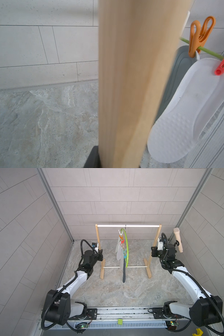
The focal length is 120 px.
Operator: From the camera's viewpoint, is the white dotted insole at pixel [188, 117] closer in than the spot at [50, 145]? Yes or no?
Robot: Yes
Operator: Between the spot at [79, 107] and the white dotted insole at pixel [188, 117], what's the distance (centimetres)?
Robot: 29.6
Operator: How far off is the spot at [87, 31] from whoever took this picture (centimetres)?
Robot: 38.7
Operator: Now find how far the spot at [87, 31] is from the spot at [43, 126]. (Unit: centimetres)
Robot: 29.3
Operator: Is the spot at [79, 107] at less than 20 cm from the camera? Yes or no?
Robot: No
